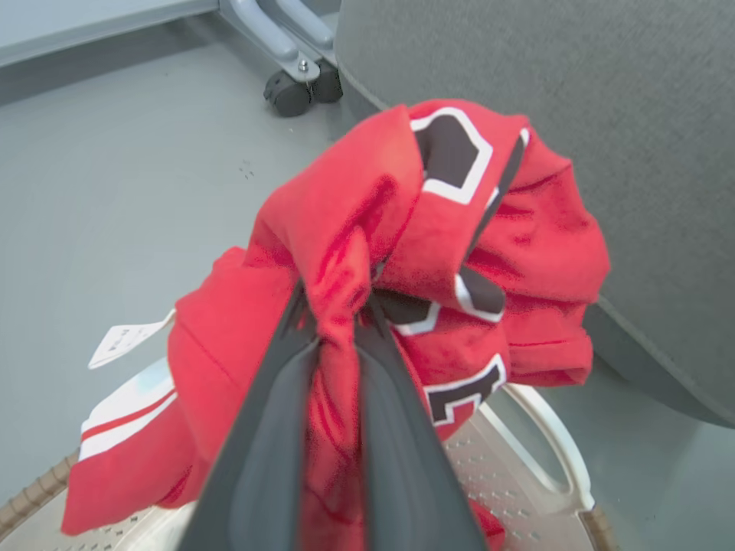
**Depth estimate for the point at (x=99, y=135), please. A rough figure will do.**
0.42 m

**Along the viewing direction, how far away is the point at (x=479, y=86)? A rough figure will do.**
0.30 m

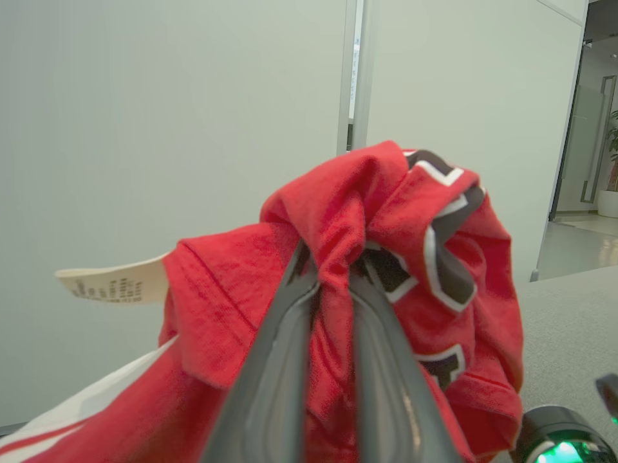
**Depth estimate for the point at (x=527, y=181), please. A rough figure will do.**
1.16 m

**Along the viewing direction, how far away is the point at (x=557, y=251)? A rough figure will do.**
2.82 m

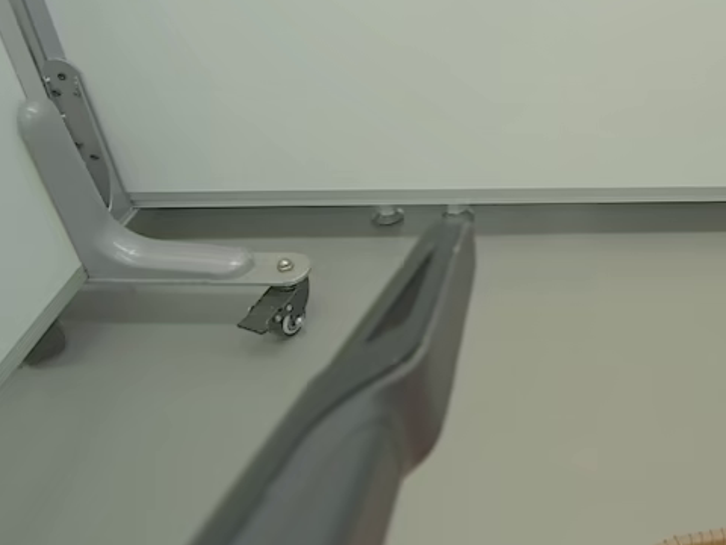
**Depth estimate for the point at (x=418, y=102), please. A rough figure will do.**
0.79 m

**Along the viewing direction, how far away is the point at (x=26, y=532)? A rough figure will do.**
0.71 m

